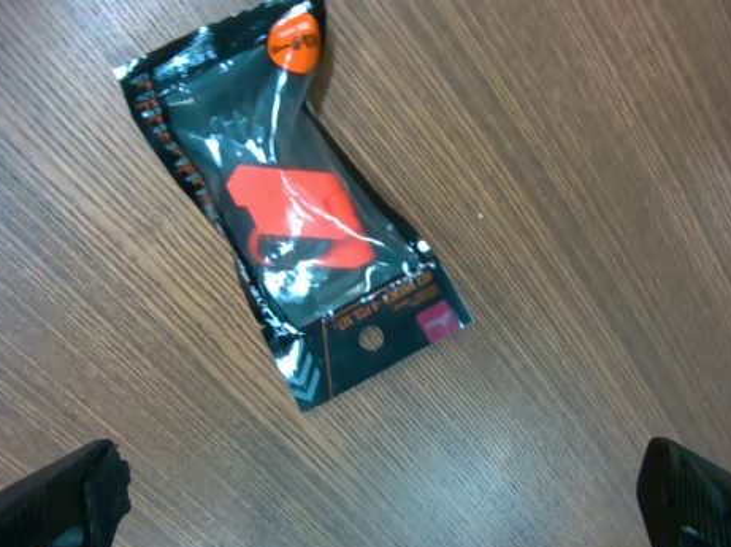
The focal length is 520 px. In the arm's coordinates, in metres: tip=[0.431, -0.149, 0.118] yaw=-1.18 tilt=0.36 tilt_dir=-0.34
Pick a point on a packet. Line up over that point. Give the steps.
Packet: pixel (355, 302)
Spot straight below the gripper: (311, 316)
Offset right in the image ≈ 0.018 m
Offset up in the image ≈ 0.006 m
Image right, in the arm's axes = (cos(yaw), sin(yaw)) = (cos(-1.18), sin(-1.18)) = (0.381, -0.925)
Image up, in the arm's axes = (-sin(yaw), cos(yaw)) = (0.925, 0.381)
Move = offset right × image right + offset up × image up = 0.018 × (0.381, -0.925) + 0.006 × (0.925, 0.381) = (0.012, -0.014) m
New position = tip + move = (0.431, -0.149) + (0.012, -0.014) = (0.443, -0.163) m
Length of the move = √(0.012² + (-0.014)²) = 0.018 m
Lined up already (within 0.02 m)? 0.018 < 0.02, so yes
